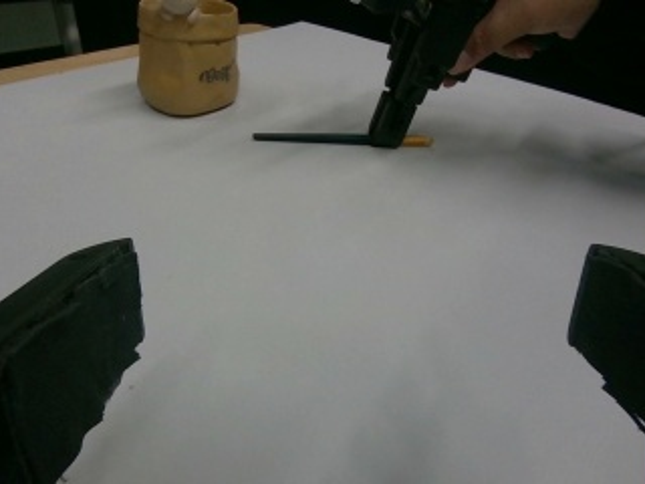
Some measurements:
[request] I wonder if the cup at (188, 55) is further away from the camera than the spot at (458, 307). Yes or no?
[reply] Yes.
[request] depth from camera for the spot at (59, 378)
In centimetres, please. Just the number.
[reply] 6.5
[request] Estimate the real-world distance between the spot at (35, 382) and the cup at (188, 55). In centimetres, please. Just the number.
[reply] 32.7
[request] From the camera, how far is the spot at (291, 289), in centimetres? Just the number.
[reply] 22.2
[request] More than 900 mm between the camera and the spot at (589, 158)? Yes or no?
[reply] No.
